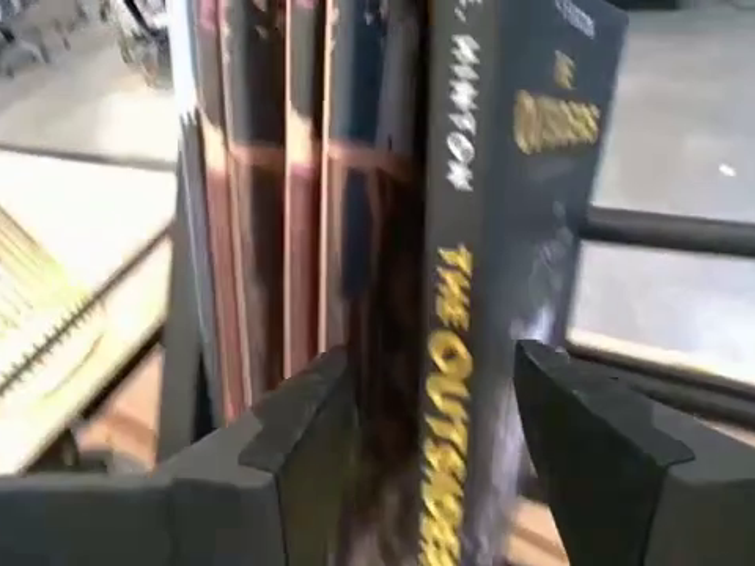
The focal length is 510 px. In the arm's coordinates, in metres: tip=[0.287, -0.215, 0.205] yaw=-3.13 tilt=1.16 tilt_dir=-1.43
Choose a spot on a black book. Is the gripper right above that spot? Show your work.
Black book: pixel (494, 236)
Going straight down, the gripper lands at: (439, 371)
Offset right in the picture ~ 0.016 m
Offset up in the picture ~ 0.013 m
Picture right, in the arm's axes = (cos(yaw), sin(yaw)) = (cos(-3.13), sin(-3.13)) = (-1.000, -0.012)
Picture up, in the arm's axes = (-sin(yaw), cos(yaw)) = (0.012, -1.000)
Move = offset right * picture right + offset up * picture up = 0.016 * (-1.000, -0.012) + 0.013 * (0.012, -1.000) = (-0.016, -0.013) m
Goal = tip + move = (0.287, -0.215) + (-0.016, -0.013) = (0.271, -0.228) m
Distance to move = sqrt((-0.016)**2 + (-0.013)**2) = 0.021 m
Lined up (within 0.02 m)? 0.021 >= 0.02, so no
